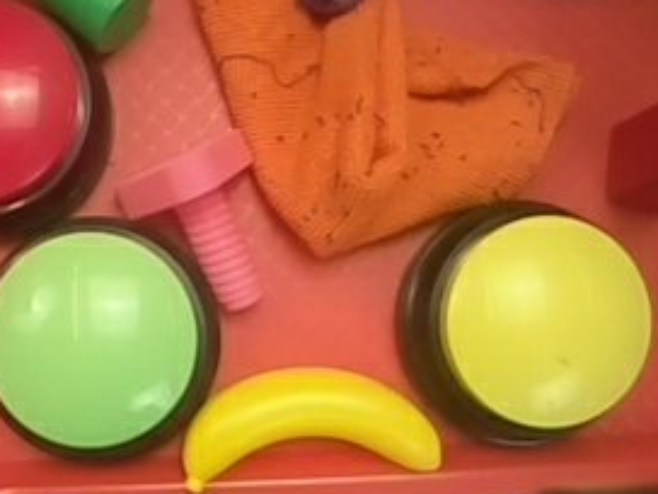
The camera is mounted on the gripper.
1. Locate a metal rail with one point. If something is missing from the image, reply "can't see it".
can't see it
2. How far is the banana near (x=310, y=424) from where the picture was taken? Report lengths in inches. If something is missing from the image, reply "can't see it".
10.7in.
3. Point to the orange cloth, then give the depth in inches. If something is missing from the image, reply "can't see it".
(x=395, y=107), 10.6in
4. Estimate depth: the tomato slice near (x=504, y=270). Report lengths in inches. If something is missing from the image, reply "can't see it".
can't see it
